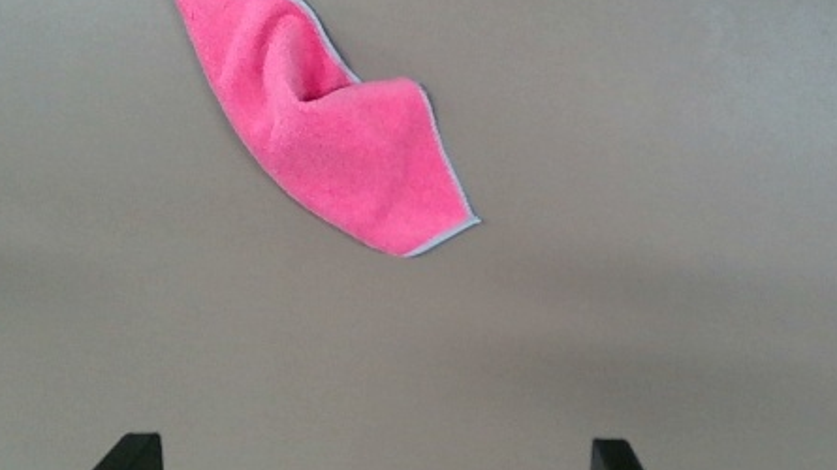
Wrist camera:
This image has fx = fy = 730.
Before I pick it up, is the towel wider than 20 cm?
no

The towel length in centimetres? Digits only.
27.0

